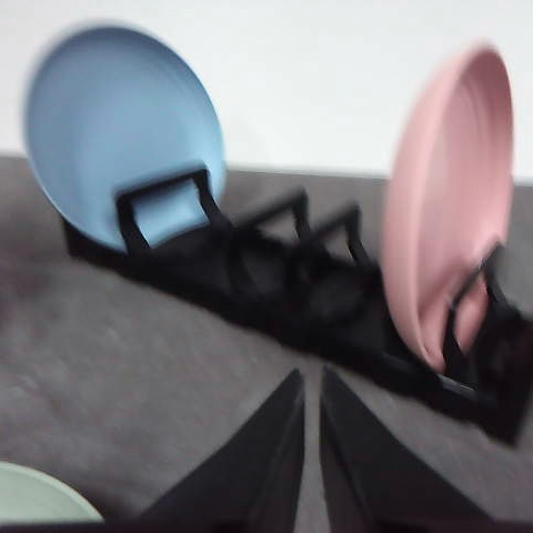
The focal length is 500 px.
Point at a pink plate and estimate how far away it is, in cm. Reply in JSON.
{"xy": [450, 189], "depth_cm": 35.3}
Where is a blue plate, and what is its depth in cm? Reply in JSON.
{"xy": [119, 113], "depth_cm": 45.4}
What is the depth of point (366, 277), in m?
0.407
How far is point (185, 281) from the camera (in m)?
0.399
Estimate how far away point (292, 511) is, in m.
0.098
